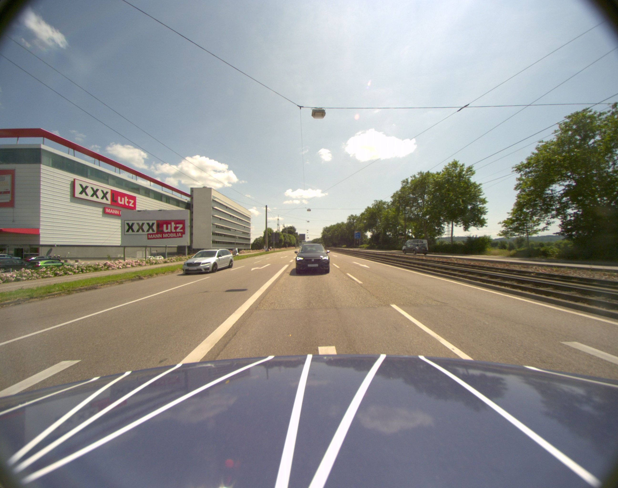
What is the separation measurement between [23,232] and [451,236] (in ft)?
273

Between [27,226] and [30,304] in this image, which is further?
[27,226]

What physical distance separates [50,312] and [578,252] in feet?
121

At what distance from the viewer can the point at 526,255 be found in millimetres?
26125

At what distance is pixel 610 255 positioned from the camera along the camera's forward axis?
1938 cm

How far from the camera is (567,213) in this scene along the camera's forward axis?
2208cm

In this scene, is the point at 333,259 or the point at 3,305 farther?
the point at 333,259

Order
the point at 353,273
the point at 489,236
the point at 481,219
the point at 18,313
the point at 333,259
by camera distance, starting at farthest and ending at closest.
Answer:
1. the point at 481,219
2. the point at 489,236
3. the point at 333,259
4. the point at 353,273
5. the point at 18,313

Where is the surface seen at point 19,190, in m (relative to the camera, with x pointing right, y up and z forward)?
(-61.90, 11.89, 46.18)

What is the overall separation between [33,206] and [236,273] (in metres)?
64.4

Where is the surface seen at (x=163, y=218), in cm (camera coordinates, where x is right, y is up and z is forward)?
(-1719, 325, 2542)

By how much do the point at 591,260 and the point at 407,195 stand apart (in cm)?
2966

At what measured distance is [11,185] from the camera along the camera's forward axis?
46083 mm

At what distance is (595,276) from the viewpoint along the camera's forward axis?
1017 centimetres

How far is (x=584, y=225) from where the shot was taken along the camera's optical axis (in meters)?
19.6

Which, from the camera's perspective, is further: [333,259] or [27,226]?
[27,226]

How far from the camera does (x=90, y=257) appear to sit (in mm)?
46256

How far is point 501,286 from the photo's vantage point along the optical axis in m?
9.07

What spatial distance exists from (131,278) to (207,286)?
494 cm

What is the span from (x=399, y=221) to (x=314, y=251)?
53827 mm

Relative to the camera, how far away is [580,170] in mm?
23268

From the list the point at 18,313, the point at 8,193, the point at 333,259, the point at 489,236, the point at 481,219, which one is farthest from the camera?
the point at 8,193

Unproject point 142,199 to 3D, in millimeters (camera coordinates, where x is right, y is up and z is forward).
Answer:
(-56660, 15813, 73166)
